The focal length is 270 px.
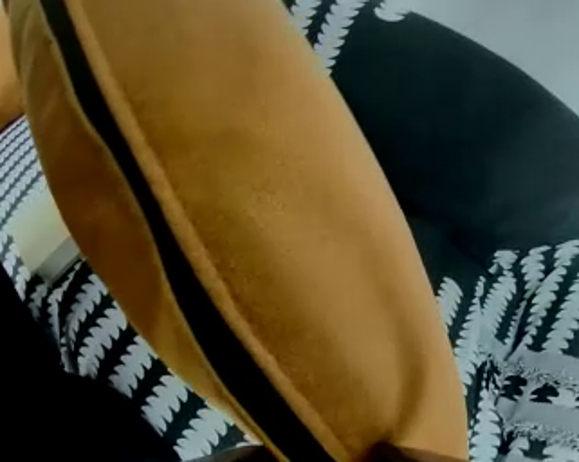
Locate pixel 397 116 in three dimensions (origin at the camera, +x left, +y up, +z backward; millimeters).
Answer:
(-176, 201, -450)

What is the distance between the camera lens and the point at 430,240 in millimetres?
482

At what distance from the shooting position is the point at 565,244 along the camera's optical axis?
1.121 feet

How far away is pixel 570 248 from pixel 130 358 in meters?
0.63

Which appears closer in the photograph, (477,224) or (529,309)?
(529,309)

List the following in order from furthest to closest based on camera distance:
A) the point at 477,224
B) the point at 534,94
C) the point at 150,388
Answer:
the point at 477,224
the point at 534,94
the point at 150,388

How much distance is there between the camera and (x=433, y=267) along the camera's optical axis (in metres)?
0.44

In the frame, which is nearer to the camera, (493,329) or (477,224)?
(493,329)

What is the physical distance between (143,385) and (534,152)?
59.6 centimetres

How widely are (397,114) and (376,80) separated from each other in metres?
0.07

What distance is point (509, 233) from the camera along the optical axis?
1.351 feet

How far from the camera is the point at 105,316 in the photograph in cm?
23.0

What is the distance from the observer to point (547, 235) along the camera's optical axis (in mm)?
366

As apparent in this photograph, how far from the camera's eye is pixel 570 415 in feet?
0.54

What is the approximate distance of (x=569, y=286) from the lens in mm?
291

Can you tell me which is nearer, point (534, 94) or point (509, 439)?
point (509, 439)

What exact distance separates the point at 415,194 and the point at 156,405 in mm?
509

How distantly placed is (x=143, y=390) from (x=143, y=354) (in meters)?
0.03

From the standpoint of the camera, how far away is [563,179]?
328 mm

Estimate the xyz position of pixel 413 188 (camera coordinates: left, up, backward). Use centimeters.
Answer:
(-22.6, 8.7, -48.8)

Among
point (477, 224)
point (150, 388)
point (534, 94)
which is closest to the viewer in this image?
point (150, 388)

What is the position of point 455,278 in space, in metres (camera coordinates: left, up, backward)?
(-0.293, -0.072, -0.428)

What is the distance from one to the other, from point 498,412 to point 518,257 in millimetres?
294
